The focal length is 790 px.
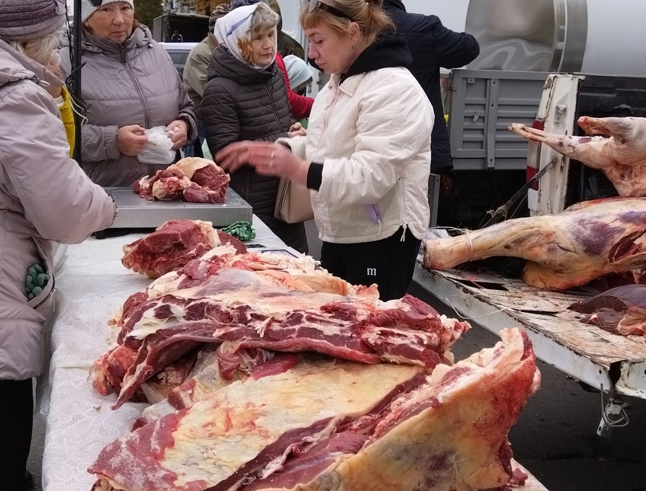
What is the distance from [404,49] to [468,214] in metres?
3.49

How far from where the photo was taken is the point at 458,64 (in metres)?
5.79

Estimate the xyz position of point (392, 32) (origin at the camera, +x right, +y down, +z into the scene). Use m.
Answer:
(0.29, -0.88, 3.28)

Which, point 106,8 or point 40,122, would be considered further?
point 106,8

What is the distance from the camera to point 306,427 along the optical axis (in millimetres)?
1606

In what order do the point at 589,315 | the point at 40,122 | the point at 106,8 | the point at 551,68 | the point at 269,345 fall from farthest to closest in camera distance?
the point at 551,68, the point at 106,8, the point at 589,315, the point at 40,122, the point at 269,345

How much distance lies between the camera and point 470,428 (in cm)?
147

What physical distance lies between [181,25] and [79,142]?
63.5 feet

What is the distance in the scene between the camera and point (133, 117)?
4.07 meters

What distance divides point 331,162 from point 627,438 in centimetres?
245

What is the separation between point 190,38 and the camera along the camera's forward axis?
22164 millimetres

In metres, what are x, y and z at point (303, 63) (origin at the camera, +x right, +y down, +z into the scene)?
(-0.17, -1.57, 6.86)

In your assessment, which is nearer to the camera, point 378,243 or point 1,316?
point 1,316

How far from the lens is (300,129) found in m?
4.32

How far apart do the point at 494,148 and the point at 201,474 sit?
4830mm

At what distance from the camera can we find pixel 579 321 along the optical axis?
3024 millimetres

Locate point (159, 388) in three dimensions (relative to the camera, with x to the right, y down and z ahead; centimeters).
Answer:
(-42, 37, 207)

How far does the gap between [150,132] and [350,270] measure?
4.33ft

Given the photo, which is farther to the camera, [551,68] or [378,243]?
[551,68]

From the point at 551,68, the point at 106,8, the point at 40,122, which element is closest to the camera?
the point at 40,122

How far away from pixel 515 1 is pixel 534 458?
4.91m

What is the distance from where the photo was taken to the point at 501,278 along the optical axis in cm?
371

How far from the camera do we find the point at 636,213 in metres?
3.39
